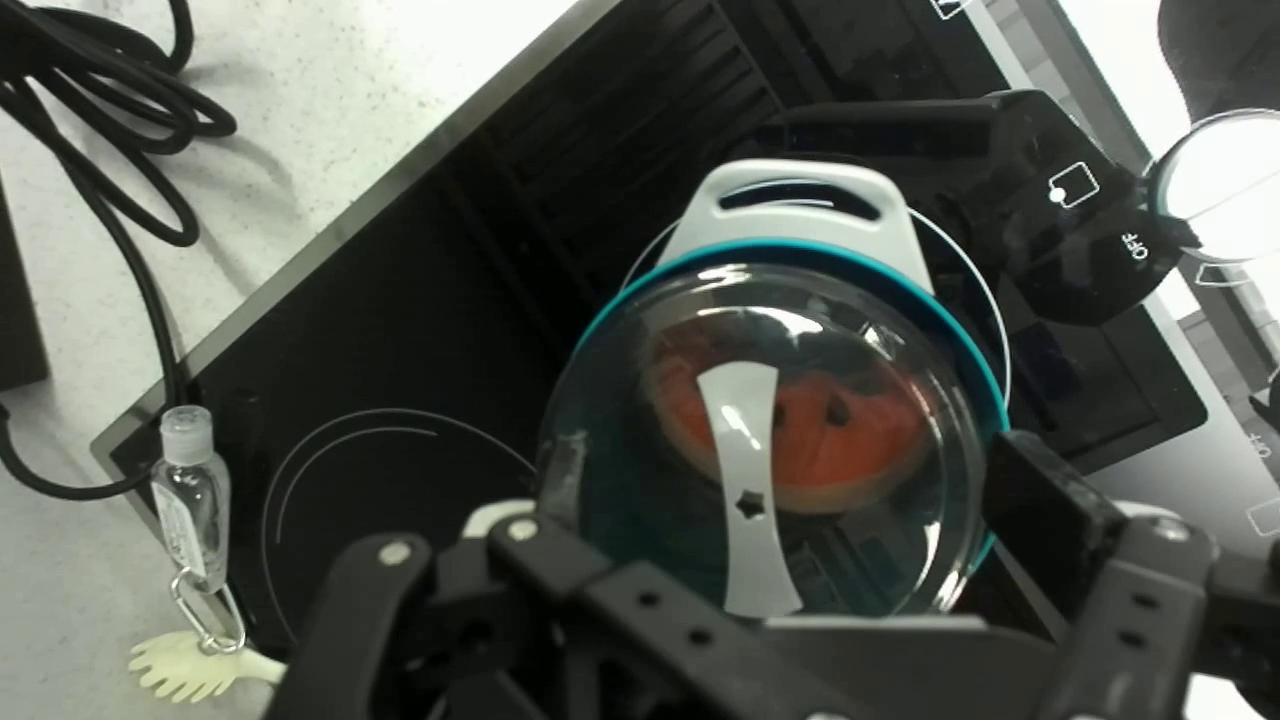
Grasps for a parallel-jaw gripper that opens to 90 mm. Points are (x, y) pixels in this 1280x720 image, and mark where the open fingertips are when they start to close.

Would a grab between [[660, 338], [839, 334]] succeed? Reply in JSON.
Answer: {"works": false, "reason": "slips"}

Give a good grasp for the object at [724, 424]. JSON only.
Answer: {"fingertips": [[663, 481], [835, 487]]}

